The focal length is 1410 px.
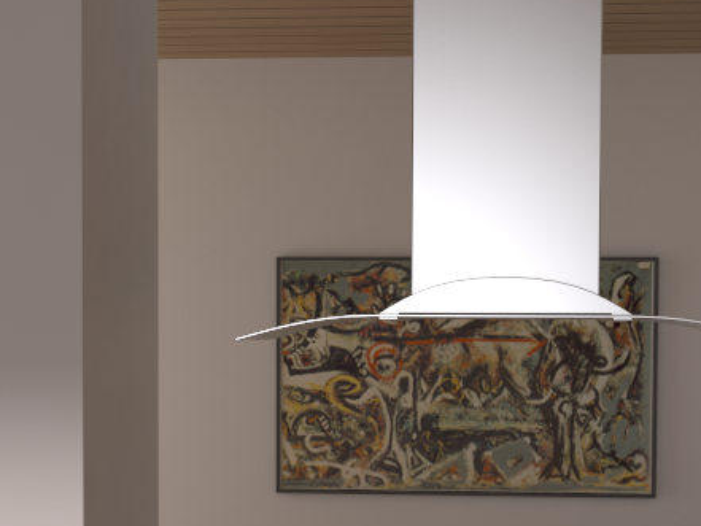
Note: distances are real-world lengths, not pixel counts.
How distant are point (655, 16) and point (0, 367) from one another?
2788 millimetres

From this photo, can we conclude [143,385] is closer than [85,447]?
No

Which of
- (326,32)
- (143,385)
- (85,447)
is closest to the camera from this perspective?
(85,447)

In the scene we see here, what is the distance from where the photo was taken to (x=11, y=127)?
188cm

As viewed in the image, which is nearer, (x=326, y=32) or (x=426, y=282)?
(x=426, y=282)

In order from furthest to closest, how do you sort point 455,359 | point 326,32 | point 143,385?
1. point 455,359
2. point 326,32
3. point 143,385

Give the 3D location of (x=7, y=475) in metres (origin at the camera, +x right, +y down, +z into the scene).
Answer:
(-0.45, 0.28, 1.86)

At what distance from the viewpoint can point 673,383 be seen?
4.64 metres

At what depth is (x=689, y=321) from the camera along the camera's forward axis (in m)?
1.82

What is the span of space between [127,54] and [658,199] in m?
2.91

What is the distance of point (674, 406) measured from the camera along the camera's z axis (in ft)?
15.2

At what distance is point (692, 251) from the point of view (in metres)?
4.65

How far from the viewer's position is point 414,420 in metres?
4.72

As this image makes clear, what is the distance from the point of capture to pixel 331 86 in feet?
15.8

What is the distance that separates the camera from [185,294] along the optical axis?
15.9ft

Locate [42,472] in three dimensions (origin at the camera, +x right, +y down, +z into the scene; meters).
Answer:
(-0.41, 0.28, 1.85)

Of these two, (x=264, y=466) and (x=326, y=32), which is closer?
(x=326, y=32)

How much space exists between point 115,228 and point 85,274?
16cm

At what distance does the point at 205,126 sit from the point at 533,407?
1.46 meters

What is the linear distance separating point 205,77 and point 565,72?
3.11 meters

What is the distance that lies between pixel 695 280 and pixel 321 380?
129 centimetres

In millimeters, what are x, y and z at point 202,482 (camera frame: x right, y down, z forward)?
(-507, 752, 4802)

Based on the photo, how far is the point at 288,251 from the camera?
4807 millimetres
